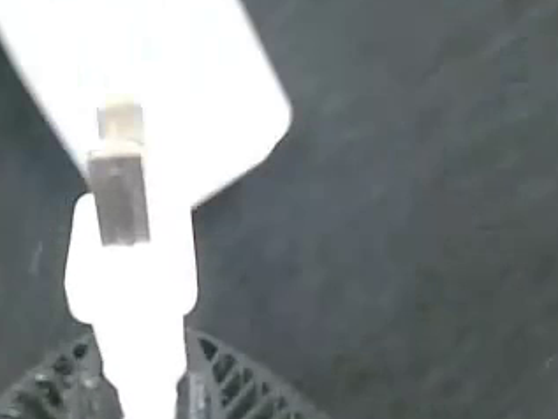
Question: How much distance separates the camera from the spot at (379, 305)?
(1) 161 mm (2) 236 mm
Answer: 1

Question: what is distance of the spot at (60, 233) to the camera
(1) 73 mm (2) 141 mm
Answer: 2

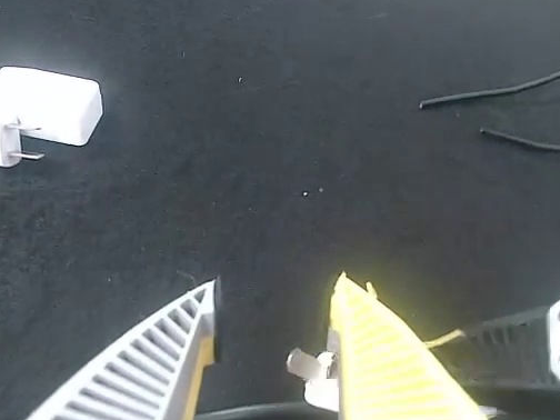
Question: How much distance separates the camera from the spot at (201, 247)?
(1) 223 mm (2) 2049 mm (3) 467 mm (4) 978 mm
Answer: 1

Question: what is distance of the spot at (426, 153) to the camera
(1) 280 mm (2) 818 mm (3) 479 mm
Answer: 1

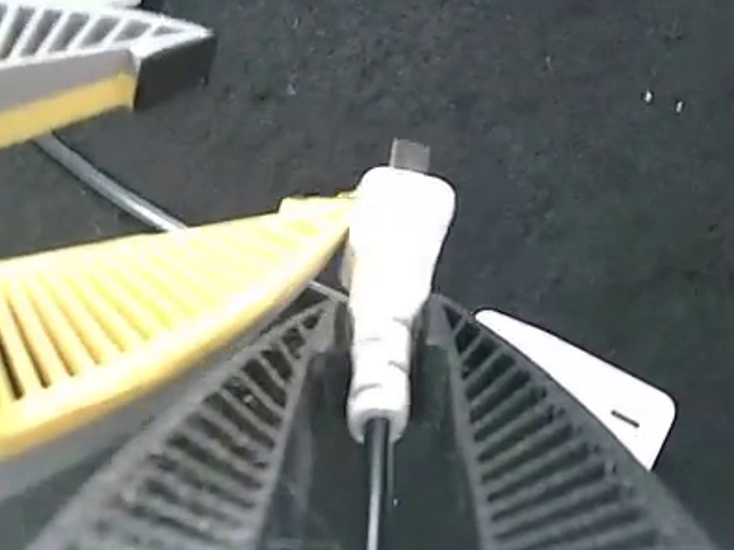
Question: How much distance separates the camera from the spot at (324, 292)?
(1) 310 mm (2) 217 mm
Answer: 2

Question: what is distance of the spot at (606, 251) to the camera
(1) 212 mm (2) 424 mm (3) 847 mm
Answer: 1

